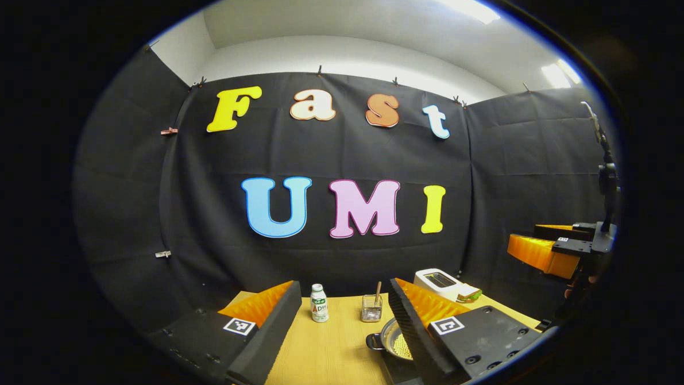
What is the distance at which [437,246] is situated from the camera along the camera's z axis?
979 mm

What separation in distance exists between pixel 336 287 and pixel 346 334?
397 mm

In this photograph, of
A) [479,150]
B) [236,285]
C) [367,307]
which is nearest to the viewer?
[367,307]

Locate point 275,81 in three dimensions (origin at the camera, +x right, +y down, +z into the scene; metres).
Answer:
(-0.409, -0.775, 0.887)

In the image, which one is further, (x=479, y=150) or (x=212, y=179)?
(x=479, y=150)

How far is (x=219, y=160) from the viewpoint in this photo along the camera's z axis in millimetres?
789

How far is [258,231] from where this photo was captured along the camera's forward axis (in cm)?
80.5

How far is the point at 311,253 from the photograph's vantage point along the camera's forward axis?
0.852 meters

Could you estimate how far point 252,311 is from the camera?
0.272 ft

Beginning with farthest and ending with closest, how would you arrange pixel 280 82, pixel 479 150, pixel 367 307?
pixel 479 150
pixel 280 82
pixel 367 307

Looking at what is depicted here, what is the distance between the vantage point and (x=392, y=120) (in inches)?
39.50

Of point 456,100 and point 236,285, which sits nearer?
point 236,285

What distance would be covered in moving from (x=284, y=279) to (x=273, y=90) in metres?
1.197

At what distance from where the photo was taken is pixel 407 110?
102.8cm

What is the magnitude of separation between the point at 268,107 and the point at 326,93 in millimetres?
348

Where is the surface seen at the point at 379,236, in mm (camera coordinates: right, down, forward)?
(197, 259, 917)

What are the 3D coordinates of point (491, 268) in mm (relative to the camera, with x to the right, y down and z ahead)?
(961, 539, 786)

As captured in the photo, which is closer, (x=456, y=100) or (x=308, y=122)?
(x=308, y=122)

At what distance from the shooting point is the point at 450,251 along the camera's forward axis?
3.274 feet

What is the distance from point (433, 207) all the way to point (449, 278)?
0.534 metres

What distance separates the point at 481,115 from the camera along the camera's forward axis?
39.70 inches

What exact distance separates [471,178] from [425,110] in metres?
0.627

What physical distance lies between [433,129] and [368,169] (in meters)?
0.590
